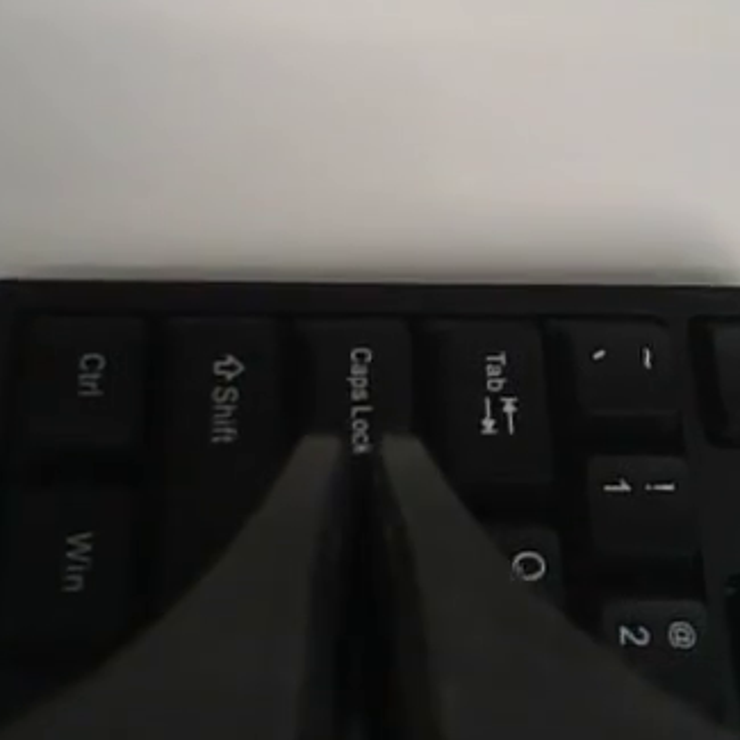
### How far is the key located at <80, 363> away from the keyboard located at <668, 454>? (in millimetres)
About 82 millimetres.

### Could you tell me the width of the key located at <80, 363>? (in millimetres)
It's about 16 millimetres across.

